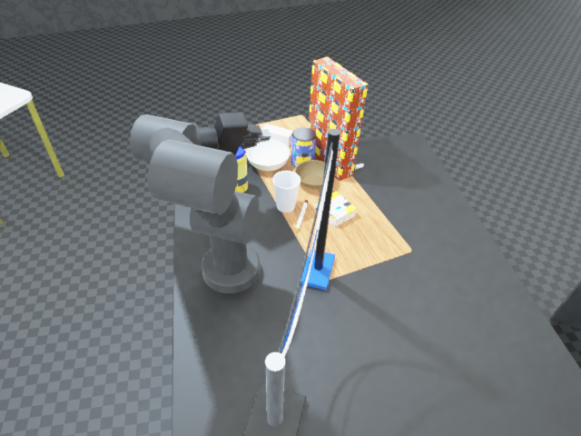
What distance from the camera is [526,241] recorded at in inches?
80.03

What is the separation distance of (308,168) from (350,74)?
30.8 cm

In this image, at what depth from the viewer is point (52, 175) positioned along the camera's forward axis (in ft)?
7.424

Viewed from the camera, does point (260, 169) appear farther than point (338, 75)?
Yes

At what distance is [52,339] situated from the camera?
1617mm

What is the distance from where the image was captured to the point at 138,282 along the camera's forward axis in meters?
1.808

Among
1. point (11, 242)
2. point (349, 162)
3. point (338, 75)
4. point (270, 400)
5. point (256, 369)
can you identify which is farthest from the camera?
point (11, 242)

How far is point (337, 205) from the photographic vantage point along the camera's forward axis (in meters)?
1.222

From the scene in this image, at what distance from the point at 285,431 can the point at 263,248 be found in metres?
0.460

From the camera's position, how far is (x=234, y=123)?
1.013 m

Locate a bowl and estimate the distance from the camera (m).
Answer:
(310, 173), 1.353 m

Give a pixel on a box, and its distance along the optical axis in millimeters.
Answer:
(337, 111), 1217 millimeters

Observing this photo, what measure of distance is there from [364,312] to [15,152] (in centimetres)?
223.2

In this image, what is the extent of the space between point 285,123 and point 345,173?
13.91 inches

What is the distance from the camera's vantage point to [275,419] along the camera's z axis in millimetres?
790

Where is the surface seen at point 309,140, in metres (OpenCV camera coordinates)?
(0.055, -0.229, 1.302)

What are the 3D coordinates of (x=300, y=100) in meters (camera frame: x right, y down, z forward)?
(0.062, -0.762, 2.860)

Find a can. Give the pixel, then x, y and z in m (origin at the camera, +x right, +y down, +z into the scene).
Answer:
[302,145], at (0.036, -0.214, 1.311)

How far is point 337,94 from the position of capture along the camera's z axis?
1.188 metres

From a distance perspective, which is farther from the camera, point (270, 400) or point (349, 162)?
point (349, 162)
